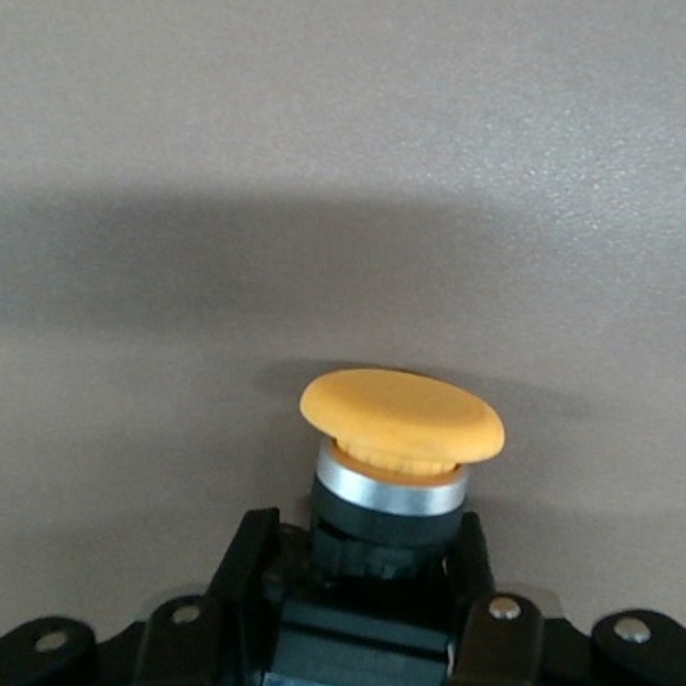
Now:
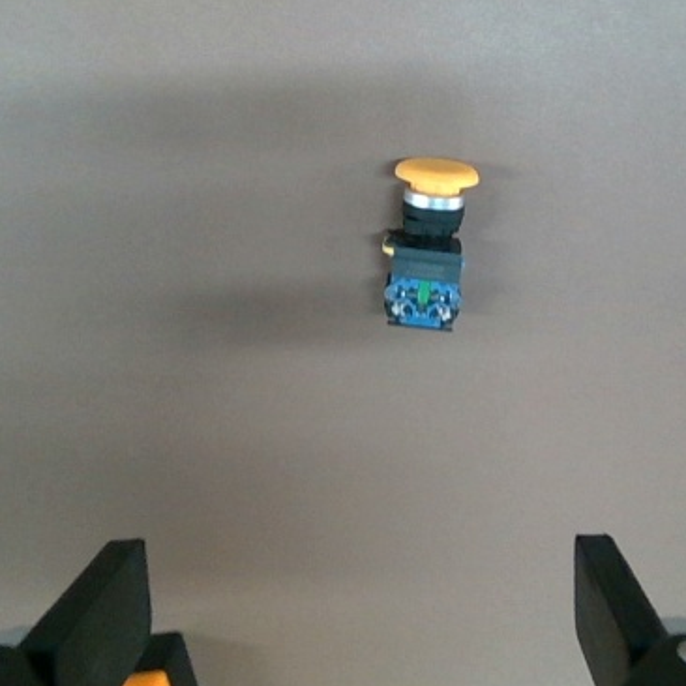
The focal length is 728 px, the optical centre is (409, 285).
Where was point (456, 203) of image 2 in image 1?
[445, 497]
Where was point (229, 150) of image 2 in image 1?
out of view
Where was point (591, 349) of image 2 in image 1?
out of view
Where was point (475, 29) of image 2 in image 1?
[509, 108]
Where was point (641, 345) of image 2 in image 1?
out of view
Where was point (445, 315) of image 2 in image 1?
out of view
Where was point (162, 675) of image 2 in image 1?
out of view
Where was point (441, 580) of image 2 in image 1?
out of view
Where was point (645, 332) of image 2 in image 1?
out of view
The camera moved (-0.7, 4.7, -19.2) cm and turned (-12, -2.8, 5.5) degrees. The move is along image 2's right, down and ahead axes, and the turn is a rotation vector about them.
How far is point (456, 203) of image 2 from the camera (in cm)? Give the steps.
Same point in image 1: (445, 497)
Lens distortion: small
With the camera's turn undone = (445, 497) rotated by (12, 2.8, -5.5) degrees = (491, 334)
Parallax in y = 334 − 203 = 131 px
Pixels from centre = 334 − 285 = 49 px
Depth = (focal length × move down − pixels from centre × move ahead) / parallax = (728 × 4.7 − 49 × (-19.2)) / 131 = (3421.6 − (-940.8)) / 131 = 4362.4 / 131 = 33.3 cm
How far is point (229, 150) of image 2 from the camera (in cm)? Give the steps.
Same point in image 1: out of view, so can't triangulate
Depth by eye ≈ 35.3 cm
